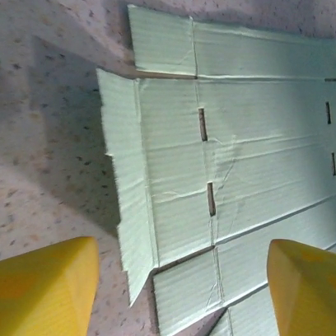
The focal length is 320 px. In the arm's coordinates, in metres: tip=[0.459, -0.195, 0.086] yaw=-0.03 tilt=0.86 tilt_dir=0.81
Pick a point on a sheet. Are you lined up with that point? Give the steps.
Sheet: pixel (260, 138)
Where the gripper would land, going straight down: (121, 236)
Error right in the image ≈ 0.122 m
Error up in the image ≈ 0.050 m
Image right, in the arm's axes = (cos(yaw), sin(yaw)) = (cos(-0.03), sin(-0.03)) = (1.000, -0.030)
Image up, in the arm's axes = (-sin(yaw), cos(yaw)) = (0.030, 1.000)
Move = error right × image right + error up × image up = 0.122 × (1.000, -0.030) + 0.050 × (0.030, 1.000) = (0.123, 0.046) m
Target = tip + move = (0.459, -0.195) + (0.123, 0.046) = (0.582, -0.149) m
Length of the move = √(0.123² + 0.046²) = 0.131 m
Lined up (within 0.02 m)? 0.131 ≥ 0.02, so no
